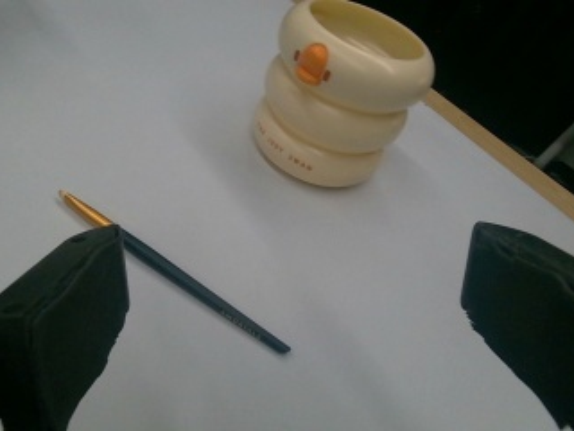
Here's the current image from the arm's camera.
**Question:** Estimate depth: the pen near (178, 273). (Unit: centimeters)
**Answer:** 19.7

